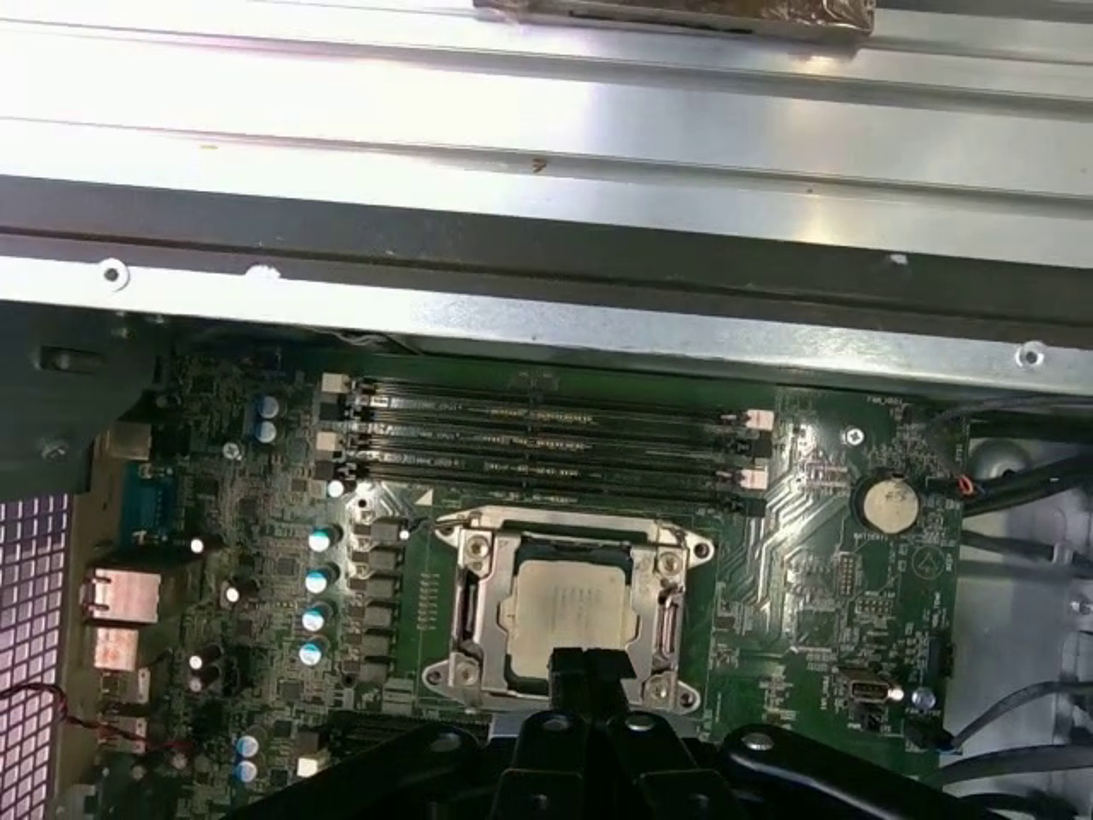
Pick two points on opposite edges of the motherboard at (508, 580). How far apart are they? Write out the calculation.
Physical span ~ 30.8 cm
Edges: (89, 580), (955, 580)
Span in the image = 955 - 89 = 866 px
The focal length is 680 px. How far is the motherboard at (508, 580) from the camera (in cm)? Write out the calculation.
Depth = focal length * physical span / span in the image = 680 * 30.8 / 866 = 24.2 cm
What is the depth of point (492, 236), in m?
0.101
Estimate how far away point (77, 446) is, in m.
0.194
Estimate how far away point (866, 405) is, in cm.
25.2
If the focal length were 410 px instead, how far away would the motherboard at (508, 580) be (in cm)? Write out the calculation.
Depth = focal length * physical span / span in the image = 410 * 30.8 / 866 = 14.6 cm
